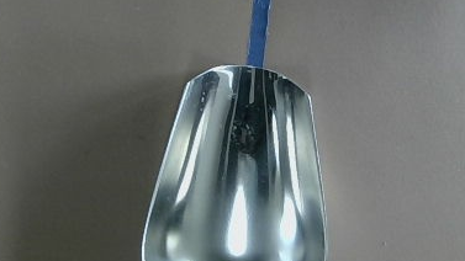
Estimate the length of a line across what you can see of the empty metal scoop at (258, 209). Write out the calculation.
Physical size ≈ 9.7 cm
Edge pixels: (153, 194), (324, 219)
Size in the image = sqrt((324 - 153)^2 + (219 - 194)^2) = 173 px
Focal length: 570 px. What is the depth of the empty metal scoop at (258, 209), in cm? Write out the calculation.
Depth = focal length * physical size / size in the image = 570 * 9.7 / 173 = 32.0 cm
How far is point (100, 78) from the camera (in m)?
0.335
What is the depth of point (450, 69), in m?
0.334
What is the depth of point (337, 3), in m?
0.333
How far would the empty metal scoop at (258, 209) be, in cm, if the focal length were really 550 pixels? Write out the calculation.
Depth = focal length * physical size / size in the image = 550 * 9.7 / 173 = 30.8 cm
